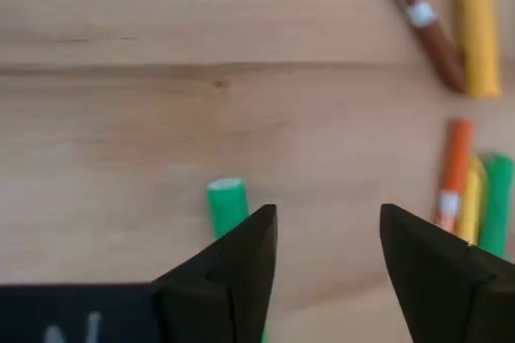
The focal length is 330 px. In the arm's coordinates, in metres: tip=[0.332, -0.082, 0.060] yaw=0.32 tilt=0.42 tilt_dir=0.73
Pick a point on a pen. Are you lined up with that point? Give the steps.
Pen: pixel (443, 54)
Going straight down, the gripper lands at: (270, 178)
Offset right in the picture ≈ 0.099 m
Offset up in the picture ≈ 0.065 m
Picture right, in the arm's axes = (cos(yaw), sin(yaw)) = (cos(0.32), sin(0.32)) = (0.949, 0.315)
Picture up, in the arm's axes = (-sin(yaw), cos(yaw)) = (-0.315, 0.949)
Move = offset right × picture right + offset up × picture up = 0.099 × (0.949, 0.315) + 0.065 × (-0.315, 0.949) = (0.073, 0.093) m
New position = tip + move = (0.332, -0.082) + (0.073, 0.093) = (0.405, 0.011) m
Distance to move = √(0.073² + 0.093²) = 0.118 m
Lined up (within 0.02 m)? 0.118 ≥ 0.02, so no
